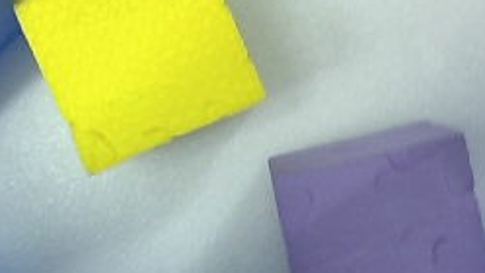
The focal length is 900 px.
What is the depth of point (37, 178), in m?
0.337
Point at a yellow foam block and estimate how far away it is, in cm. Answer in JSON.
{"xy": [133, 34], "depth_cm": 27.1}
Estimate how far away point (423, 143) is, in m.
0.270
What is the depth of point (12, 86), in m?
0.335
